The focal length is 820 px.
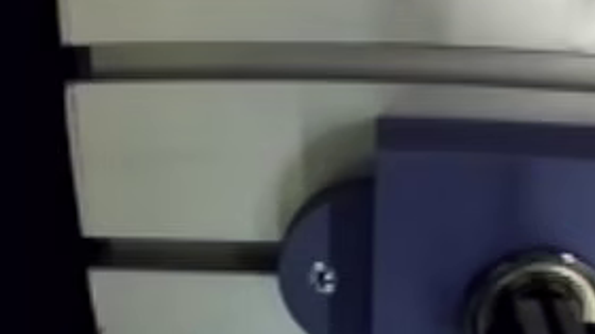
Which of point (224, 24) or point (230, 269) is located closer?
point (224, 24)

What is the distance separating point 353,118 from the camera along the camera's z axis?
19.0 cm

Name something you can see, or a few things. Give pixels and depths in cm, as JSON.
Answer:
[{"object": "bearing", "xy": [540, 269], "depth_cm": 16.8}, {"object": "housing", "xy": [438, 232], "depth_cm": 17.1}]

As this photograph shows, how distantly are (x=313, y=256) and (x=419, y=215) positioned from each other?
0.033m

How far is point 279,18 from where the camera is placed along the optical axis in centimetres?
18.3

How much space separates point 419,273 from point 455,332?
0.056 ft

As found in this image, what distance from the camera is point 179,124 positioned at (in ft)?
0.639

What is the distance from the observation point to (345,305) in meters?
0.194

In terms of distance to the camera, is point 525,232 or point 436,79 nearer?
point 525,232

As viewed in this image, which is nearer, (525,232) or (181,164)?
(525,232)

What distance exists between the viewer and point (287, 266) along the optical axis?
0.633ft

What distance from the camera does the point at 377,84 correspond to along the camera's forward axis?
187 millimetres

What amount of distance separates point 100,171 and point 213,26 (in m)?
0.047

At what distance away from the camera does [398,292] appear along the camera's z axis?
176 mm

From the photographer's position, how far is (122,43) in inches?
7.76

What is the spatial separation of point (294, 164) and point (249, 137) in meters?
0.013

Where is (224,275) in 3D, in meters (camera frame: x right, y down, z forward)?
(-0.019, 0.028, 0.208)

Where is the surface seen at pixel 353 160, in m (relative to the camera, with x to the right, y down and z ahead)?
(0.013, -0.001, 0.194)
